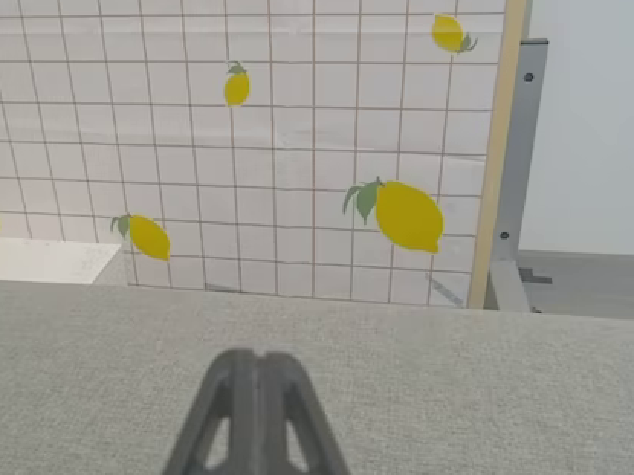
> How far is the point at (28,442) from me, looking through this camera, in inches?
12.0 inches
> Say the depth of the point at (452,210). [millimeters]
901 millimeters
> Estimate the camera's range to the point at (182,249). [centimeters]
97.1 centimeters
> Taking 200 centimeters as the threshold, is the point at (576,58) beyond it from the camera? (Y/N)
N
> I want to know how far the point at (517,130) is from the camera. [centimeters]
101.5 centimeters
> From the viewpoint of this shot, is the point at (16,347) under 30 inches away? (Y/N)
Y
